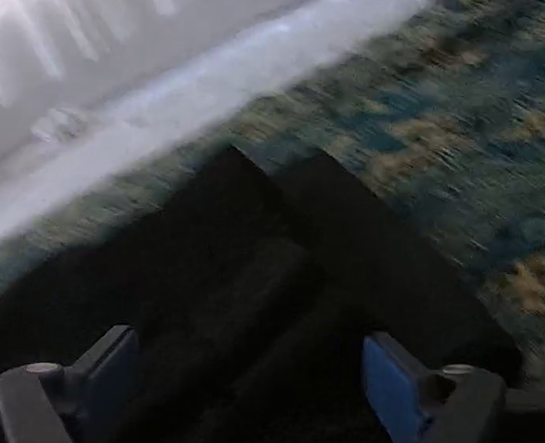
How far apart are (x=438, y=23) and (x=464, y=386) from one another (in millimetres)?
561

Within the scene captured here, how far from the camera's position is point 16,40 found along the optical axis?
5.173 ft

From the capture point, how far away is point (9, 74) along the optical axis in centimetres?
159.9

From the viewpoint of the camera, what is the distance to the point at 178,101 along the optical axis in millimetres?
982

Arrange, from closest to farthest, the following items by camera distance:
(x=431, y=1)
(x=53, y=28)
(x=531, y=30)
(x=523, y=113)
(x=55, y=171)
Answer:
1. (x=523, y=113)
2. (x=531, y=30)
3. (x=431, y=1)
4. (x=55, y=171)
5. (x=53, y=28)

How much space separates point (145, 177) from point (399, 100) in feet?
0.95

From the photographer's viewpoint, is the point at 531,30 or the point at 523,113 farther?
the point at 531,30

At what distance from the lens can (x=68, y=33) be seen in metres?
1.60

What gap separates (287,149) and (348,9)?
64.5cm

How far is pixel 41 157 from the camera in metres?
1.25

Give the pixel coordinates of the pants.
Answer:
[253, 264]

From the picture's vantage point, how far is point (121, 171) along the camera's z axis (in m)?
0.67

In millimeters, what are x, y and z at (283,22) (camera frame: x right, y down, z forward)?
(27, -468, 1322)

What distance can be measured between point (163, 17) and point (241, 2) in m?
0.24

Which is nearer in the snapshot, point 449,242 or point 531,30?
point 449,242

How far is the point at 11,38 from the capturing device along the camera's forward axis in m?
1.57

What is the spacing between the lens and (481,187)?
0.25 metres

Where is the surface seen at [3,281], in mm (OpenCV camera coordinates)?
(-246, 57, 496)
